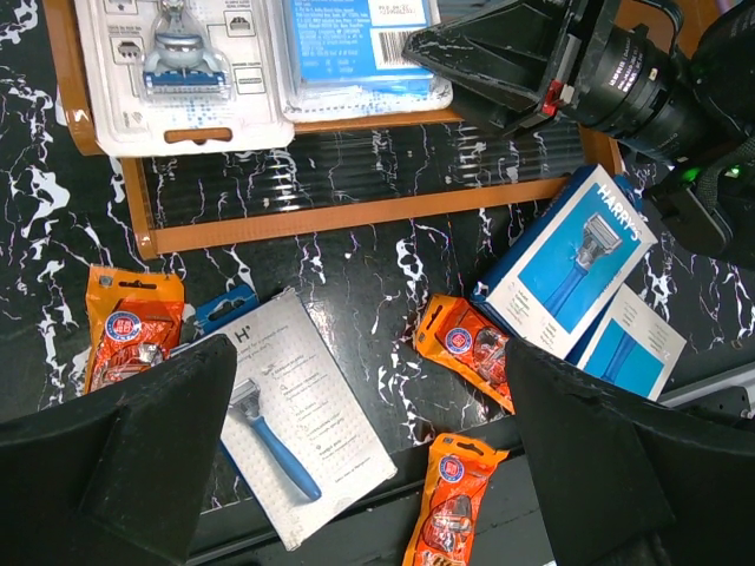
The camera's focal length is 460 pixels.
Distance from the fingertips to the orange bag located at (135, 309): 11.6 in.
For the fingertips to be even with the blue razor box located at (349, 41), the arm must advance 7.7 in.
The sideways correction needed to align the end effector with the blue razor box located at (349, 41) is 0.6 in left.
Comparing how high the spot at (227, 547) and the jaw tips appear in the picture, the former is lower.
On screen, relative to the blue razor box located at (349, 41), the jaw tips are lower.
